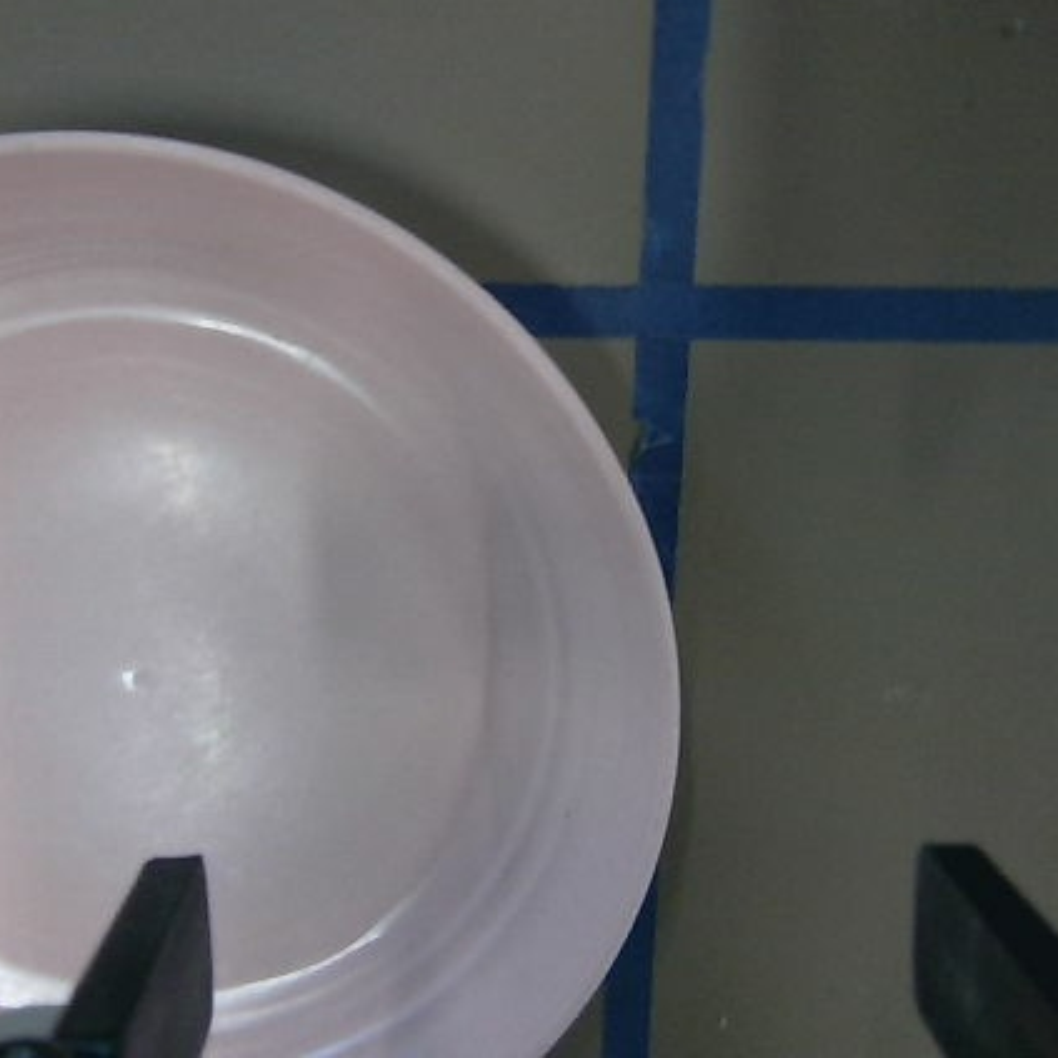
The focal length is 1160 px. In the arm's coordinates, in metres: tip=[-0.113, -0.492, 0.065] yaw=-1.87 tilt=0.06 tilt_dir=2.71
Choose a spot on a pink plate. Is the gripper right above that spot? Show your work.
Pink plate: at (126, 508)
Spot straight below the gripper: (532, 693)
Error right in the image ≈ -0.078 m
Error up in the image ≈ 0.038 m
Image right, in the arm's axes = (cos(yaw), sin(yaw)) = (cos(-1.87), sin(-1.87)) = (-0.295, -0.956)
Image up, in the arm's axes = (-sin(yaw), cos(yaw)) = (0.956, -0.295)
Move = error right · image right + error up · image up = -0.078 · (-0.295, -0.956) + 0.038 · (0.956, -0.295) = (0.059, 0.063) m
New position = tip + move = (-0.113, -0.492) + (0.059, 0.063) = (-0.054, -0.429) m
Distance to move = √(0.059² + 0.063²) = 0.086 m
Lined up (within 0.02 m)? 0.086 ≥ 0.02, so no
